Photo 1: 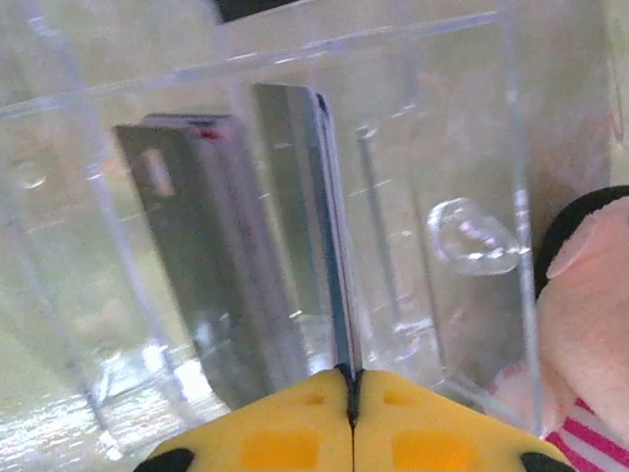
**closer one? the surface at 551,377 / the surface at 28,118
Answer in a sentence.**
It looks like the surface at 28,118 is nearer.

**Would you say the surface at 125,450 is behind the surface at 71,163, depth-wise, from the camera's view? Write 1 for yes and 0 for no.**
1

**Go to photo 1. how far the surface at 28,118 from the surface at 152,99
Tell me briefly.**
Somewhere around 1.3 in.

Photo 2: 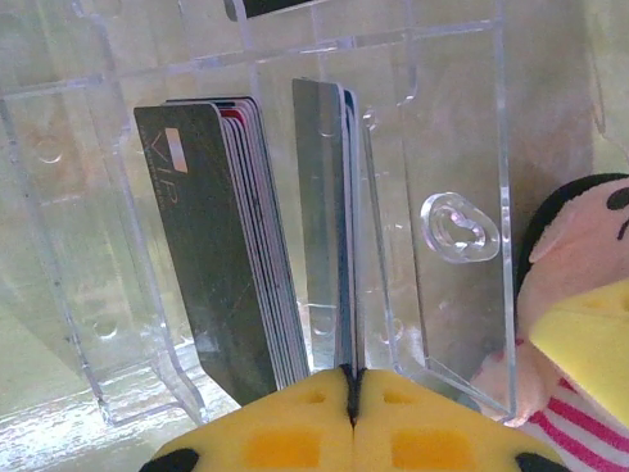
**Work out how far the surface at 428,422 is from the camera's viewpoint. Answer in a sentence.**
I'd estimate 2.8 in.

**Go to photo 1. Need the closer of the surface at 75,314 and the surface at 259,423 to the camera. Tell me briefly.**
The surface at 259,423, by the look of it.

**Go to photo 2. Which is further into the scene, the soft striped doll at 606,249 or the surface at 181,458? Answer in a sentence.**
The soft striped doll at 606,249 is further.

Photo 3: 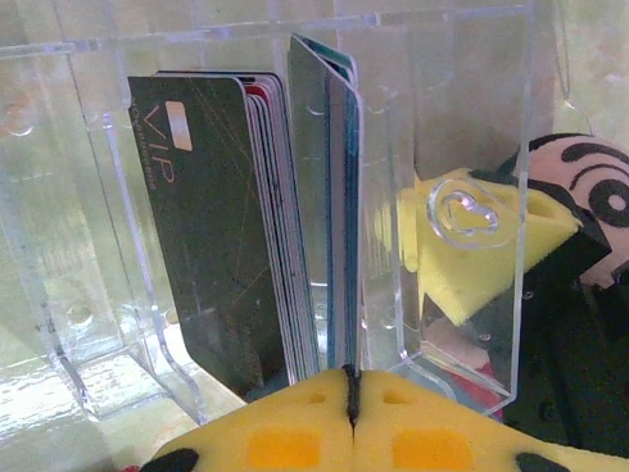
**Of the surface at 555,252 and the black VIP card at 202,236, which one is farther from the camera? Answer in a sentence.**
The surface at 555,252 is the farther one.

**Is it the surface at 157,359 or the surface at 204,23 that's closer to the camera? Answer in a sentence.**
The nearer one is the surface at 204,23.

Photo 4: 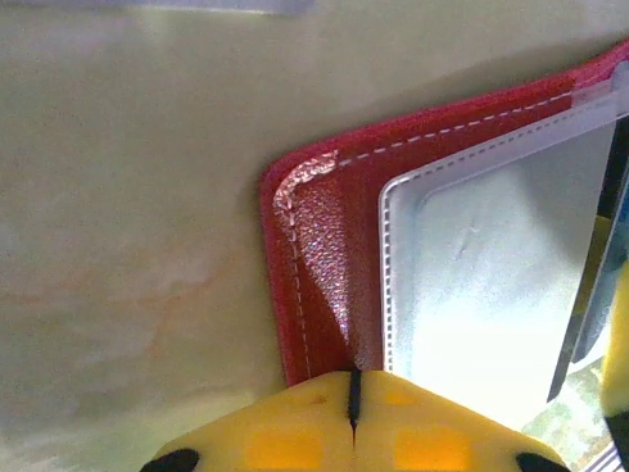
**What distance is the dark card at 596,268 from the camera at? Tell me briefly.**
Estimated at 4.7 in.

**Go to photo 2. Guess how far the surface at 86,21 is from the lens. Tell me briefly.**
6.0 in, roughly.

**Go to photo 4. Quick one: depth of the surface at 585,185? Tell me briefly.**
3.8 in.

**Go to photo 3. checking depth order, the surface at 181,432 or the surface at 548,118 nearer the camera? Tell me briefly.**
The surface at 181,432.

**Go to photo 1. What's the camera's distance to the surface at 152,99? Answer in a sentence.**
The depth is 6.2 in.

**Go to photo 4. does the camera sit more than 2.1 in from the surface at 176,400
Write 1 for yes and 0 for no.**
1

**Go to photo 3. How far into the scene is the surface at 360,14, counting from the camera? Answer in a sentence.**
Its depth is about 7.3 in.

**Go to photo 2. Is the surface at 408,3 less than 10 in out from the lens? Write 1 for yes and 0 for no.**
1

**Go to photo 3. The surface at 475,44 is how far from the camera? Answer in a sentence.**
The surface at 475,44 sits about 8.7 in away.

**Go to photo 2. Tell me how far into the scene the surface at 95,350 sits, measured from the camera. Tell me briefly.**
Roughly 7.1 in from the viewpoint.

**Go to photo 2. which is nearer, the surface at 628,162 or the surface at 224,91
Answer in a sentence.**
The surface at 224,91 is closer.

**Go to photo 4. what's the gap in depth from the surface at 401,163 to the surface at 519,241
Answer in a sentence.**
The gap is 0.9 in.

